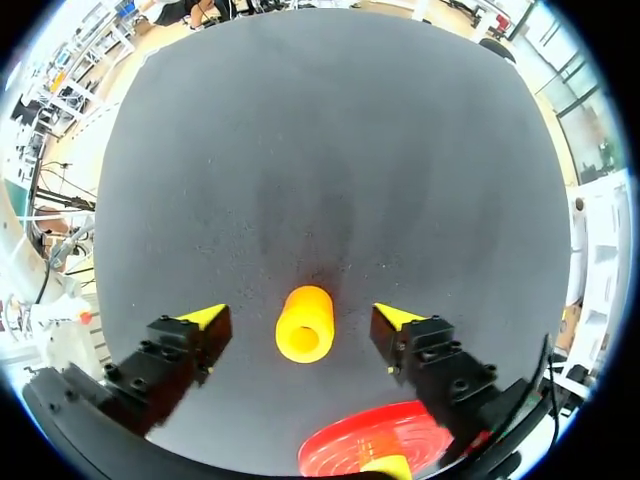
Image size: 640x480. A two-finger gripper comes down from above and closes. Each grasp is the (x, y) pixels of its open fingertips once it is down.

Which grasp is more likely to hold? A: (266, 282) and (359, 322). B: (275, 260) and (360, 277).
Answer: A

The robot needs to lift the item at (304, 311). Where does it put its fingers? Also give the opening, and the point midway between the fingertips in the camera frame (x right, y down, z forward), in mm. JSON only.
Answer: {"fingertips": [[267, 308], [350, 323]], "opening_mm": 50, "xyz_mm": [1, 49, 116]}

